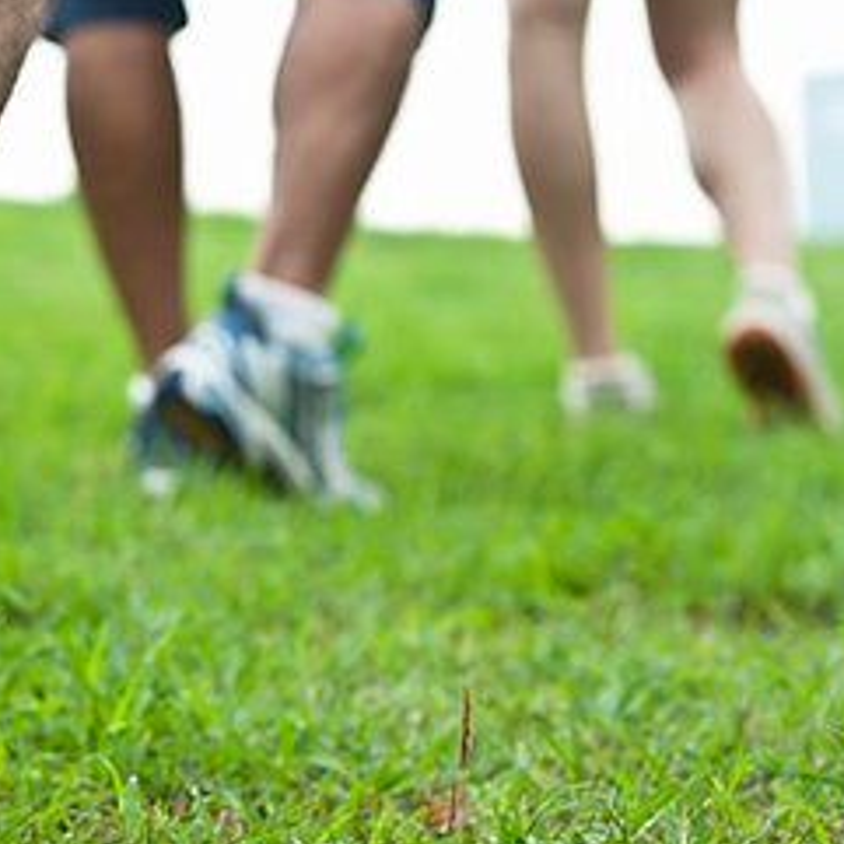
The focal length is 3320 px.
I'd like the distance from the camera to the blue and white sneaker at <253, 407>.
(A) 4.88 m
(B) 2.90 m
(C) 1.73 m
B
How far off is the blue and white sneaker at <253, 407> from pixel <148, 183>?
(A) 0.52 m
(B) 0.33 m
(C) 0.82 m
B
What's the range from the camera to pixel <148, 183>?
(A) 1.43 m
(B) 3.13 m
B
